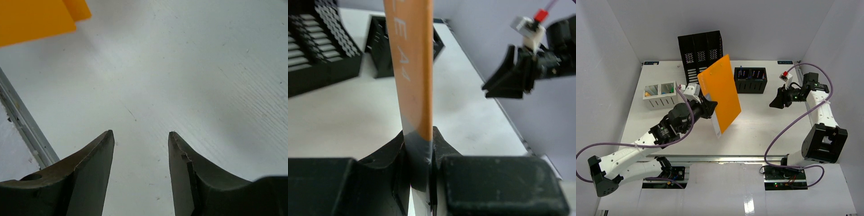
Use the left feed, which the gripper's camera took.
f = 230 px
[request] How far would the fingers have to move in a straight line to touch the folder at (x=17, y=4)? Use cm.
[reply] I estimate 22.0 centimeters.
